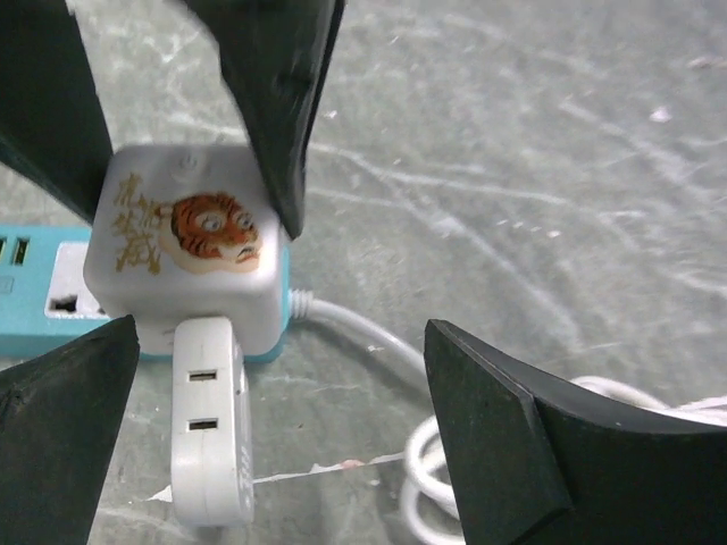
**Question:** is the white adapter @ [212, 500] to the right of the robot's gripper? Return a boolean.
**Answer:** false

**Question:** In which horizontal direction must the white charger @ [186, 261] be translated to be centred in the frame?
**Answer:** right

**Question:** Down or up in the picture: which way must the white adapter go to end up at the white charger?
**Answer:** up

